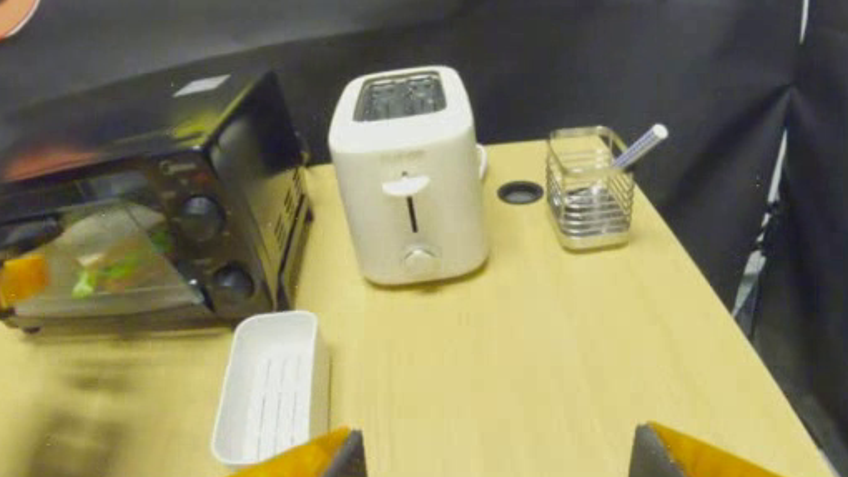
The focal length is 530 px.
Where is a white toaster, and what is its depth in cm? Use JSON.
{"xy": [399, 125], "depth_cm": 41.5}
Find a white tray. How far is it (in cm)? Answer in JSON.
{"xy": [275, 391], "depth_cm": 36.8}
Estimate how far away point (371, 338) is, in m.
0.434
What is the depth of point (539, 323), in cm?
43.8
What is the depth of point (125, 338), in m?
0.437
